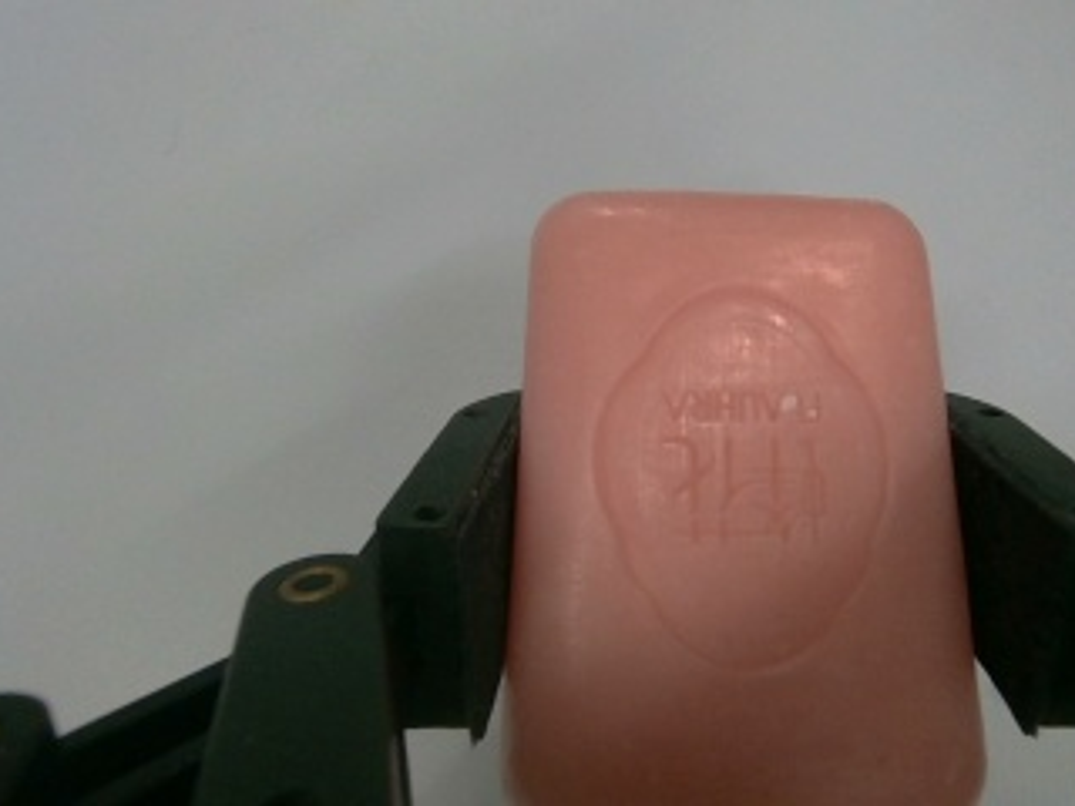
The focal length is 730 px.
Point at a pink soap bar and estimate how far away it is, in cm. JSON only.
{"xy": [744, 663], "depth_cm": 7.5}
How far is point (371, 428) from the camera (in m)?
0.14
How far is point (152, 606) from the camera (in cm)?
13.1
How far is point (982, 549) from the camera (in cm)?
8.1
